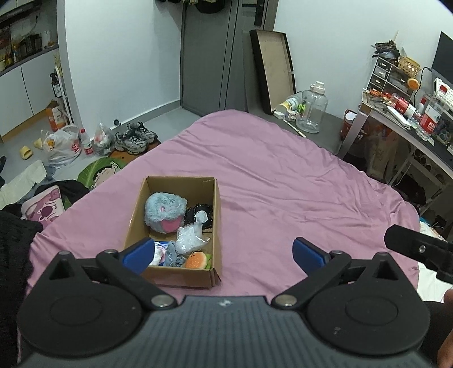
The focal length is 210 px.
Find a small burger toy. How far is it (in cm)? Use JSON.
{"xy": [197, 260], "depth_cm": 34.0}
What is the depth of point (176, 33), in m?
1.26
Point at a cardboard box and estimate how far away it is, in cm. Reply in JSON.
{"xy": [217, 198], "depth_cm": 38.6}
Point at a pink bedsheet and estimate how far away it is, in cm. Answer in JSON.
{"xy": [283, 181], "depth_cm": 55.6}
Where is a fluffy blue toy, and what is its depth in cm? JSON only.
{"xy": [165, 211], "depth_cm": 38.0}
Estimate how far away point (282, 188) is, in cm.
53.9
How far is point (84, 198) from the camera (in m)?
0.46
